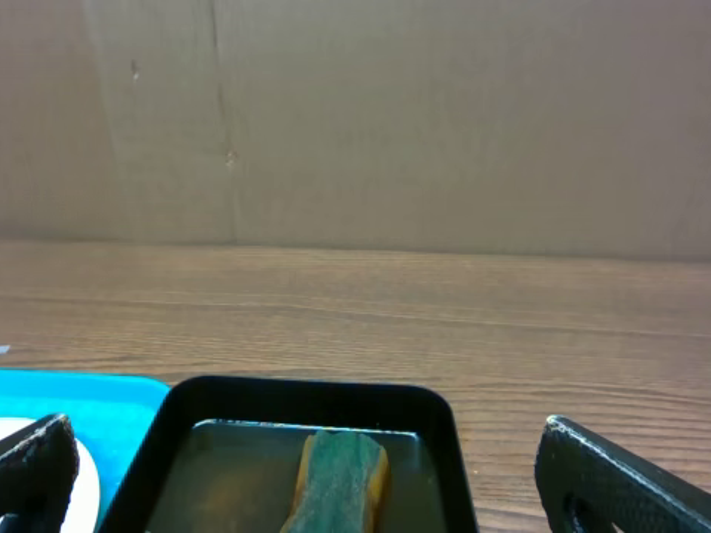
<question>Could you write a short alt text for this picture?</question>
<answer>A black tray holding a green and yellowish object sits beside a blue tray on a wood-grain surface, between two dark gripper fingers.</answer>
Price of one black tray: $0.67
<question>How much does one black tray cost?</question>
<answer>One black tray costs $0.67.</answer>
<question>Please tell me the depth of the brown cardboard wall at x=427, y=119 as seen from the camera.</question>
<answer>557 mm.</answer>
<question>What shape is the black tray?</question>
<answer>It looks rectangular with rounded corners.</answer>
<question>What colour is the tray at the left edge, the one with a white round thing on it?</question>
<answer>Bright blue</answer>
